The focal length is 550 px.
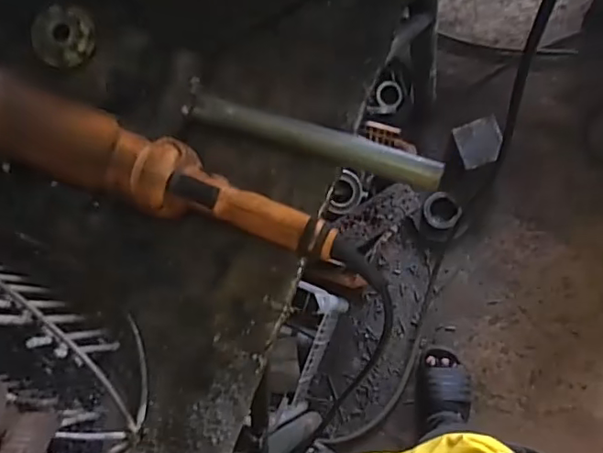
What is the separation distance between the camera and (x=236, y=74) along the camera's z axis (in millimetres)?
487

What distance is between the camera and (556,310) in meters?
1.20

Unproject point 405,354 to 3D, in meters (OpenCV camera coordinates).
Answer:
(0.248, 0.304, 1.252)

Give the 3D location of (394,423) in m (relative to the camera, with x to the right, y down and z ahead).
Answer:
(0.218, 0.460, 1.220)

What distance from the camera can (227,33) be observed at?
0.48 metres

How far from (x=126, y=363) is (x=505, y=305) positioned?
97.9 centimetres

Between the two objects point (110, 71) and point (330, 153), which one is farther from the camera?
point (110, 71)

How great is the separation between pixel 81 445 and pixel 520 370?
1012 mm

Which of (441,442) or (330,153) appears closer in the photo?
(330,153)

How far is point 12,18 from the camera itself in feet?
2.03

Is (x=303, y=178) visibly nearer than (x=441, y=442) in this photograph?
Yes

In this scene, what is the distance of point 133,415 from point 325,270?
0.78m

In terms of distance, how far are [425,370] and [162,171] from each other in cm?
95.1

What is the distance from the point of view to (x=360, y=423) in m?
1.24

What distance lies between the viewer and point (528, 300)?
1219 millimetres

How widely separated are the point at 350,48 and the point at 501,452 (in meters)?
0.38

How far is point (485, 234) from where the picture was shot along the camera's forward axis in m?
1.24

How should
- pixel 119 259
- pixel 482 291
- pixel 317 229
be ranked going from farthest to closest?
pixel 482 291, pixel 119 259, pixel 317 229

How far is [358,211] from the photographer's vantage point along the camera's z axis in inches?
44.81

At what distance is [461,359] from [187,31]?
38.86 inches

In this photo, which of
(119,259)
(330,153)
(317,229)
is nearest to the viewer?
(317,229)

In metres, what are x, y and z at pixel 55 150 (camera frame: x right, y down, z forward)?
(-0.186, -0.055, 0.450)

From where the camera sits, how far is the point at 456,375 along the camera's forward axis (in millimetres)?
1173
